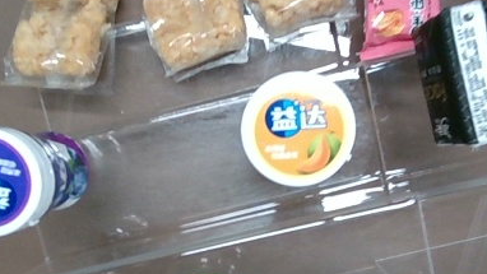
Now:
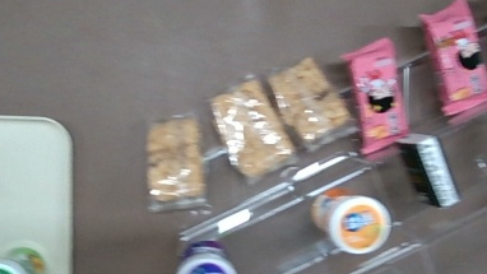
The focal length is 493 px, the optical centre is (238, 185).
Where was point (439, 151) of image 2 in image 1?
[486, 33]
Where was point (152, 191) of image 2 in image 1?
[16, 58]
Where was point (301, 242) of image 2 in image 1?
[244, 197]
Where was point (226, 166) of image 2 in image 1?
[151, 56]
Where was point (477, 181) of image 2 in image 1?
out of view
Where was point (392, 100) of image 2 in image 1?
out of view
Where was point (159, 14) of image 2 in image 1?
out of view
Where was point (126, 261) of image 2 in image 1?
out of view
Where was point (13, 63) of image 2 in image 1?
out of view
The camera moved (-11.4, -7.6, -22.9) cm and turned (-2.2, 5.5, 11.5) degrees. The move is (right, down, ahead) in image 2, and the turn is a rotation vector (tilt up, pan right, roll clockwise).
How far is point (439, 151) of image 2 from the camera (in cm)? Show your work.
Same point in image 1: (486, 33)
Lens distortion: small
Corrected for the turn = (486, 33) rotated by (2.2, -5.5, -11.5) degrees = (397, -22)
Parallax in y = -22 - 151 = -173 px
Pixels from centre = -22 - 185 = -207 px
Depth = (focal length * move down - pixels from centre * move ahead) / parallax = (493 * (-7.6) - (-207) * (-22.9)) / (-173) = (-3746.8 - 4740.3) / (-173) = -8487.1 / (-173) = 49.1 cm
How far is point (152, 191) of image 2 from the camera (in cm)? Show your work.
Same point in image 1: (16, 58)
Lens distortion: small
Corrected for the turn = (16, 58) rotated by (2.2, -5.5, -11.5) degrees = (-71, 85)
Parallax in x = -71 - 152 = -223 px
Pixels from centre = -71 - 238 = -309 px
Depth = (focal length * move right - pixels from centre * move ahead) / parallax = (493 * (-11.4) - (-309) * (-22.9)) / (-223) = (-5620.2 - 7076.1) / (-223) = -12696.3 / (-223) = 56.9 cm
